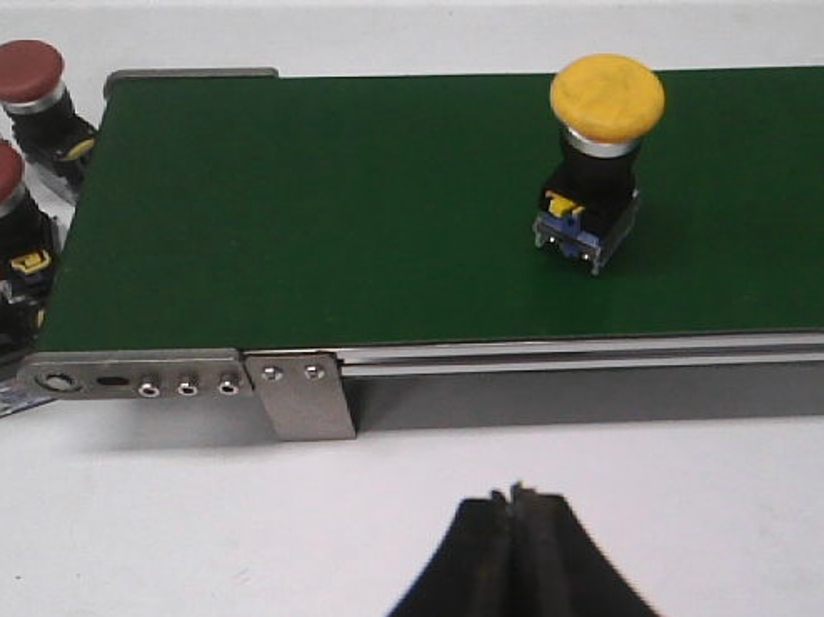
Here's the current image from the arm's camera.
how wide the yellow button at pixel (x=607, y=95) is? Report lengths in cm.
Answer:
3.7 centimetres or so.
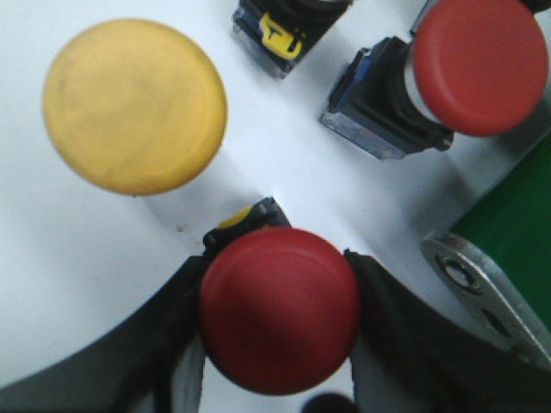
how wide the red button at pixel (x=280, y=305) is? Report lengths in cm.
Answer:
3.8 centimetres or so.
